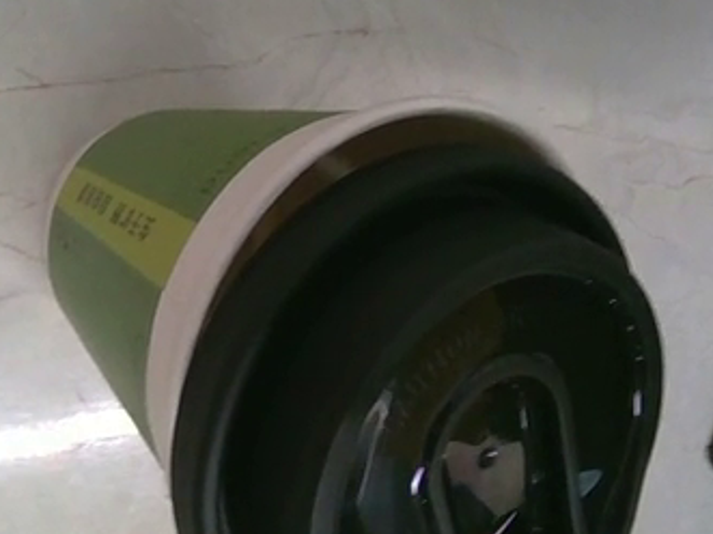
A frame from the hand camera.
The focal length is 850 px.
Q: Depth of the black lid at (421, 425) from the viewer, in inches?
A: 5 inches
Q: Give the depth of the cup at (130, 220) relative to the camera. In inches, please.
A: 6 inches
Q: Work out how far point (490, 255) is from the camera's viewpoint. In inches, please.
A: 4 inches
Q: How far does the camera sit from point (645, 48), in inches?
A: 13 inches
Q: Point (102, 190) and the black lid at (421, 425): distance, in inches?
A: 3 inches
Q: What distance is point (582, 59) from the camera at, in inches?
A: 12 inches
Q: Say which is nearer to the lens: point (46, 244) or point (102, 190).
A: point (102, 190)
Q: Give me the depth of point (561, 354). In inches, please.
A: 5 inches
